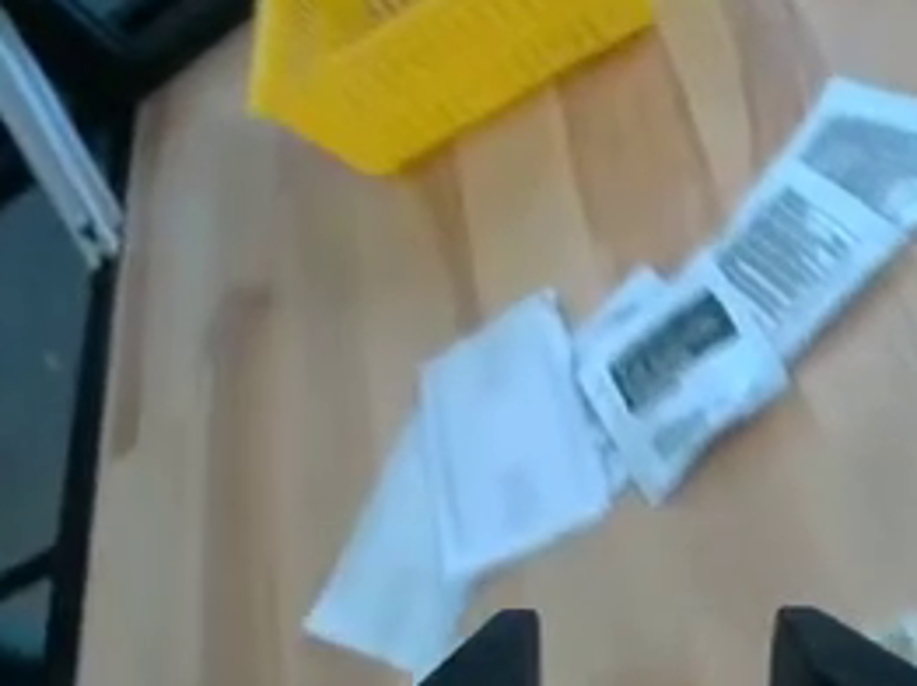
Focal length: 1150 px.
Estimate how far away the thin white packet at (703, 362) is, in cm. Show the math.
Actual span ≈ 4.9 cm
Edges: (610, 435), (754, 323)
Span in the image = sqrt((754 - 610)^2 + (435 - 323)^2) = 182 px
Distance from the camera = focal length * actual span / span in the image = 1150 * 4.9 / 182 = 31.0 cm
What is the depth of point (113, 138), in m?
0.59
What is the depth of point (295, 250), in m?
0.45
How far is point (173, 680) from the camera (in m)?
0.38
